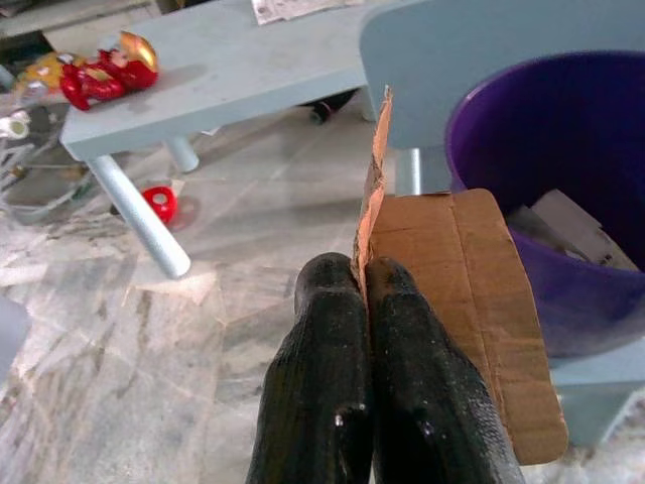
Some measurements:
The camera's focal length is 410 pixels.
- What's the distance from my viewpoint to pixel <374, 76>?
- It's roughly 535 mm from the lens.
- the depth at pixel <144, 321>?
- 1074 mm from the camera.
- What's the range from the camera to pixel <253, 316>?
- Close to 1026 mm.
